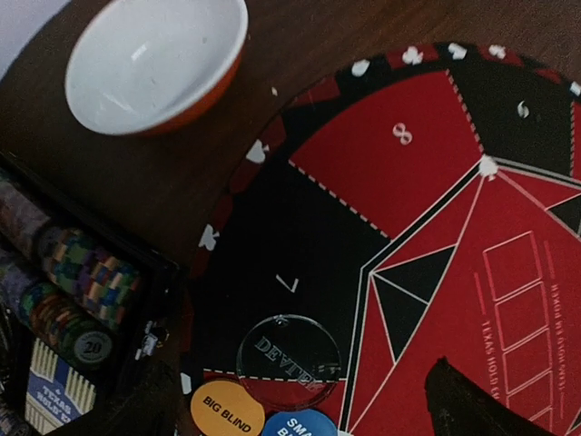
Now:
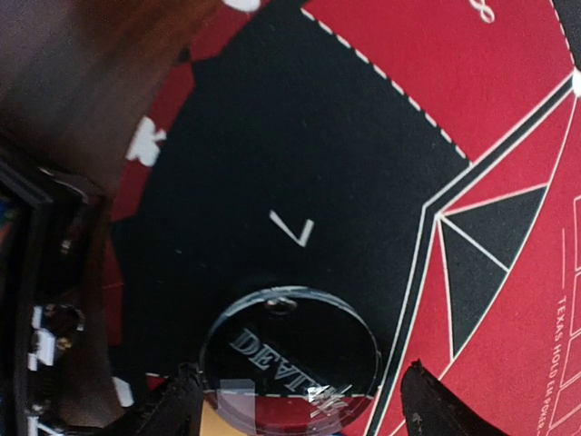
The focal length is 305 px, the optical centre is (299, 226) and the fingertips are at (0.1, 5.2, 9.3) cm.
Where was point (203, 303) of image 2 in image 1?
[240, 324]
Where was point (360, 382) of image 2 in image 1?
[331, 368]
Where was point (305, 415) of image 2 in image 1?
[298, 393]
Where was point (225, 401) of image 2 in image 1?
[251, 383]
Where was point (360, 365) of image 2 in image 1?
[328, 359]
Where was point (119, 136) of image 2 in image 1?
[193, 234]
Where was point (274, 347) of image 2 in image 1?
[278, 347]
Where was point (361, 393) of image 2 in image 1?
[332, 380]
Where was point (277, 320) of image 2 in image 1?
[280, 330]
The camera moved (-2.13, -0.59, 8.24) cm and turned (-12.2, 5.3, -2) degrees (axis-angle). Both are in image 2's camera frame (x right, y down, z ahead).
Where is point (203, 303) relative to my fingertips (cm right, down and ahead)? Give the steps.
Match in image 1: (240, 324)
Lens distortion: small
Without the rotation = (240, 324) rotated by (12.2, -5.3, 2) degrees = (211, 255)
Parallax in y = 255 - 303 = -48 px
Pixels from centre = 255 - 226 = 29 px
Depth = (focal length * move down - pixels from centre * move ahead) / parallax = (305 * (-0.59) - 29 * 8.24) / (-48) = (-179.95 - 238.96) / (-48) = -418.91 / (-48) = 8.7 cm
Right of the camera ~ -2.9 cm
Down from the camera ~ 2.3 cm
Offset = (right, down, depth) - fingertips = (-2.9, 2.3, 8.7) - (0.1, 5.2, 9.3) = (-3.0, -2.9, -0.6) cm
Is that point where the fingertips would close? no
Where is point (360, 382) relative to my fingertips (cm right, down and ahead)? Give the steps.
Match in image 1: (331, 368)
Lens distortion: large, but it mostly cancels out here
Without the rotation = (331, 368) rotated by (12.2, -5.3, 2) degrees = (298, 295)
Parallax in y = 295 - 382 = -87 px
Pixels from centre = 295 - 226 = 69 px
Depth = (focal length * move down - pixels from centre * move ahead) / parallax = (305 * (-0.59) - 69 * 8.24) / (-87) = (-179.95 - 568.56) / (-87) = -748.51 / (-87) = 8.6 cm
Right of the camera ~ 1.9 cm
Down from the camera ~ 4.9 cm
Offset = (right, down, depth) - fingertips = (1.9, 4.9, 8.6) - (0.1, 5.2, 9.3) = (1.8, -0.3, -0.7) cm
Is that point where the fingertips would close? yes
